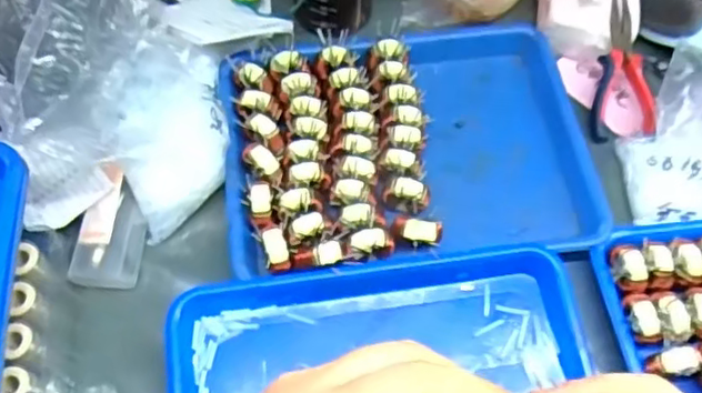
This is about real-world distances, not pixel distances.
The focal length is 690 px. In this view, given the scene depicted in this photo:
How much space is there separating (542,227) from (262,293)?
0.258m

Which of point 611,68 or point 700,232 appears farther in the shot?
point 611,68

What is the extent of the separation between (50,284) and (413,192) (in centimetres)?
30.6

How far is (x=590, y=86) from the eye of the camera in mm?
695

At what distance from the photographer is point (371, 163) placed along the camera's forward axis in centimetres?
60.7

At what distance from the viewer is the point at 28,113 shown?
49.2 cm

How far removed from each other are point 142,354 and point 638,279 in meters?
0.422

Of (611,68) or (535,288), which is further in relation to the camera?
(611,68)

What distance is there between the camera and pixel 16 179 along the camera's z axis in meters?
0.522

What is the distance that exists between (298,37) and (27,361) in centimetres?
38.6

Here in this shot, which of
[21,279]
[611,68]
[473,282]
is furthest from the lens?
[611,68]

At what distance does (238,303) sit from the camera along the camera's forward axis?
568 millimetres

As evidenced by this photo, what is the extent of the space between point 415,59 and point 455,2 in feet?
0.227

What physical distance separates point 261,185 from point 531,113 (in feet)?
0.912

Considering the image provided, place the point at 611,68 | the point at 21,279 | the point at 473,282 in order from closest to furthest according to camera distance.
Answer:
the point at 21,279, the point at 473,282, the point at 611,68

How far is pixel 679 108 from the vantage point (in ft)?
2.016

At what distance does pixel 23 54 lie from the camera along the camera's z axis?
1.529 feet

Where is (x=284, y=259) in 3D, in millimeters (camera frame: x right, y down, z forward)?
(-55, 52, 573)

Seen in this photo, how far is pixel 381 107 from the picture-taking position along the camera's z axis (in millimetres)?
650

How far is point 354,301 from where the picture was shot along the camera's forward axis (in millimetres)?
587

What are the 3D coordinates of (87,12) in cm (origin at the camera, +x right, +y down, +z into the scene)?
(-19.3, -13.5, 50.6)

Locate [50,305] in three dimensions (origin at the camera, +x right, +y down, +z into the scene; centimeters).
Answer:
(-23.8, 8.7, 54.5)
